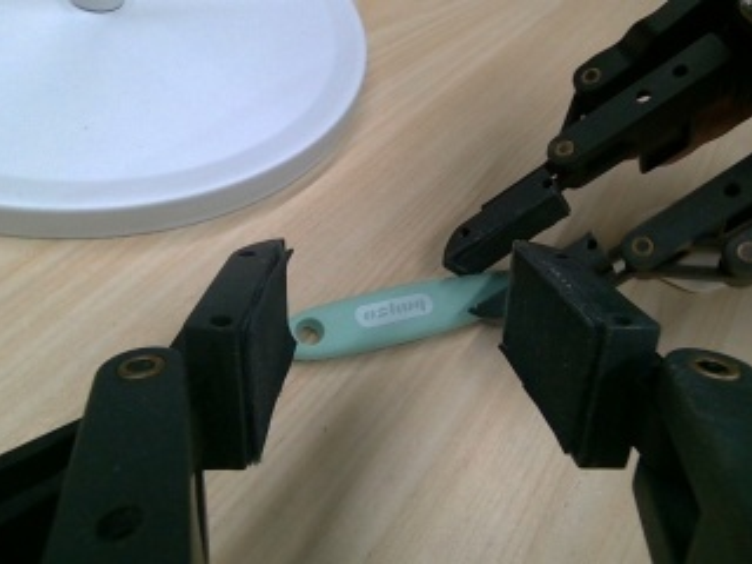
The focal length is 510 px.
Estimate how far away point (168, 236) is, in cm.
15.4
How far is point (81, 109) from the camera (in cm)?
16.1
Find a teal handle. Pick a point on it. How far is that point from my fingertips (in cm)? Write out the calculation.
Where the fingertips would meet: at (411, 291), depth: about 11.2 cm
Teal handle: at (403, 313), depth: about 14.8 cm
Ahead = object depth - fingertip depth = 14.8 - 11.2 = 3.6 cm
Right of the fingertips: about 0.1 cm
Down from the fingertips: about 0.7 cm
Straight-line distance = sqrt(ahead^2 + right^2 + down^2) = sqrt(3.6^2 + 0.1^2 + 0.7^2) = 3.7 cm
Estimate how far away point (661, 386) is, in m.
0.069
